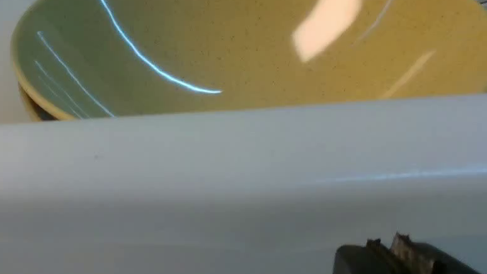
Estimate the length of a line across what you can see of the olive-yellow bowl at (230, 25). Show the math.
Real span ~ 21.0 cm
Edges: (12, 41), (484, 9)
Apparent span = sqrt((484 - 12)**2 + (41 - 9)**2) = 473 px
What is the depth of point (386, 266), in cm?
10.1
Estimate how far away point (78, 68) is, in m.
0.290
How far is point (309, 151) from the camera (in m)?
0.120
